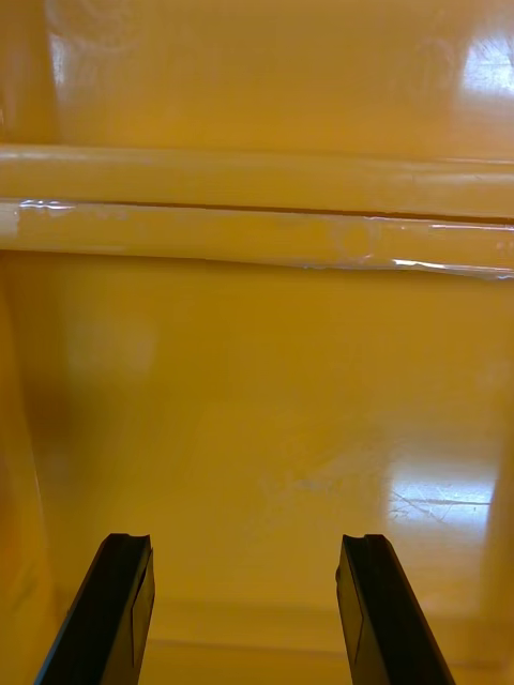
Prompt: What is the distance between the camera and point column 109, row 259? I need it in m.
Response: approx. 0.197m

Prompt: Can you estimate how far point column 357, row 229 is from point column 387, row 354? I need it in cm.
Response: approx. 9.6cm

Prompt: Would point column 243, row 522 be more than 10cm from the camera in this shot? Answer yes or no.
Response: yes

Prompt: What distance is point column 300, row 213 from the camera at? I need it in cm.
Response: approx. 12.6cm

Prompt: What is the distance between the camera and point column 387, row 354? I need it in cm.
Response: approx. 20.7cm

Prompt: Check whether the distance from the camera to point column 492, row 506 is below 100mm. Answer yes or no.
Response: no

